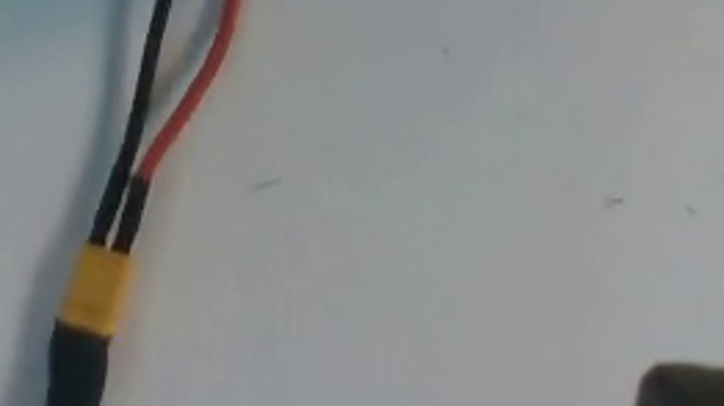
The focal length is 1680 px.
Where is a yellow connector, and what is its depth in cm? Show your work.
Position in the image: (95, 288)
Opposite edges: (83, 333), (111, 249)
Span in pixels = √((111 − 83)² + (333 − 249)²) = 89 px
True span ≈ 1.6 cm
Depth = focal length × true span / span in pixels = 1680 × 1.6 / 89 = 30.2 cm
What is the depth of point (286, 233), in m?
0.317
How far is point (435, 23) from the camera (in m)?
0.322
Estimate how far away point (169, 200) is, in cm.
31.6
